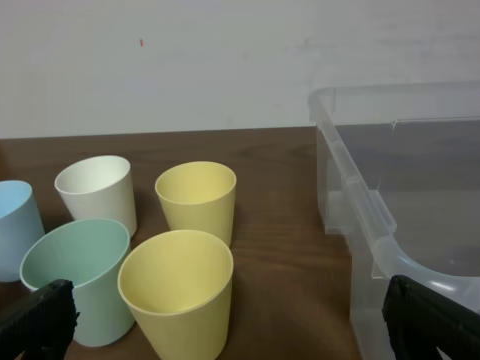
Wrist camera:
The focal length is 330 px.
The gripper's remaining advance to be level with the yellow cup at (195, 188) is 238 millimetres.
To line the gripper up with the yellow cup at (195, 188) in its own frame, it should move 29 millimetres left and 88 millimetres down.
